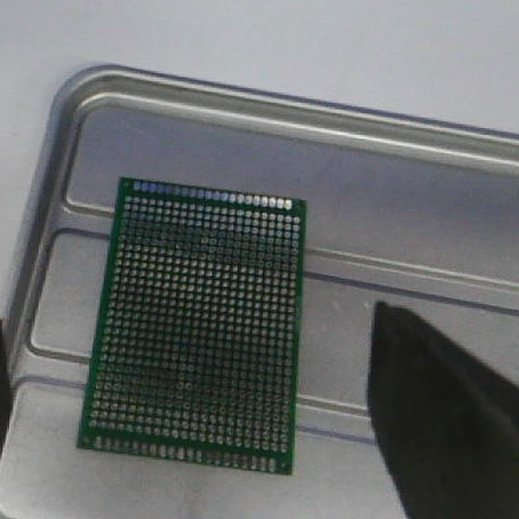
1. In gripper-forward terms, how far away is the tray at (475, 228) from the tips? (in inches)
The gripper's remaining advance to be level with the tray at (475, 228) is 3.7 inches.
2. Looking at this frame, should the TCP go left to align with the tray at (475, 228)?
no
